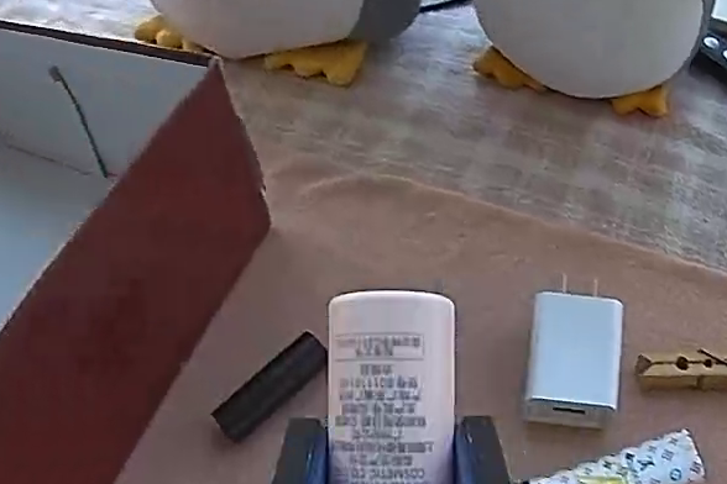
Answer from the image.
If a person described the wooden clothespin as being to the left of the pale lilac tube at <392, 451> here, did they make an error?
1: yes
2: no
1
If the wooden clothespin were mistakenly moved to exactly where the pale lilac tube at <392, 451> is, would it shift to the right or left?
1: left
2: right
1
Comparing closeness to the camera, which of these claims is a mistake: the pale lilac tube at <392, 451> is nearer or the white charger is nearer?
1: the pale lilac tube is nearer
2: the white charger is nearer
2
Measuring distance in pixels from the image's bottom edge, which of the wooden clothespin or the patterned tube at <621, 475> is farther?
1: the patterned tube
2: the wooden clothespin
2
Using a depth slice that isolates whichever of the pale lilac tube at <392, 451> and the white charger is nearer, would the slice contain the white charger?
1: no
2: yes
1
